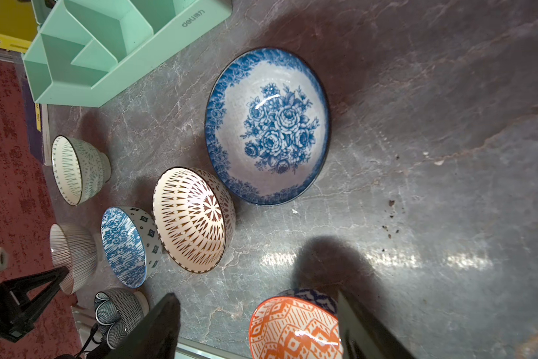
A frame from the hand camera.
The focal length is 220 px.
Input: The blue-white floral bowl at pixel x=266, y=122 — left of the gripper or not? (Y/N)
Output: N
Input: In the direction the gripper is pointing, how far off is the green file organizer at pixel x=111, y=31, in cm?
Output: ~27.2 centimeters
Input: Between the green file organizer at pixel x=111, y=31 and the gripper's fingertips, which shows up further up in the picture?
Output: the green file organizer at pixel x=111, y=31
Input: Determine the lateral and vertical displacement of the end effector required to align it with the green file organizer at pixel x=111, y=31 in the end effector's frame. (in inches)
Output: 7.5 inches to the left, 4.8 inches up
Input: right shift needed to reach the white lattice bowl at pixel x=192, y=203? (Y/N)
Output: N
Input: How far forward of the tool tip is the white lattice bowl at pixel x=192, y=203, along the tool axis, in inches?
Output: ~7.2 inches
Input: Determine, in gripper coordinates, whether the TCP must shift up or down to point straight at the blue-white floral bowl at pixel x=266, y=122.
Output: up
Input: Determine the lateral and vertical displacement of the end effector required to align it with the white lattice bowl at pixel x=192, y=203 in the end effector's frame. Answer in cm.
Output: 8.5 centimeters to the left, 6.8 centimeters down
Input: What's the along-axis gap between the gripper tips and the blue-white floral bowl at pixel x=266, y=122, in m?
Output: ~0.168 meters
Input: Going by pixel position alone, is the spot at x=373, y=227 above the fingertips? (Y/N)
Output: Y
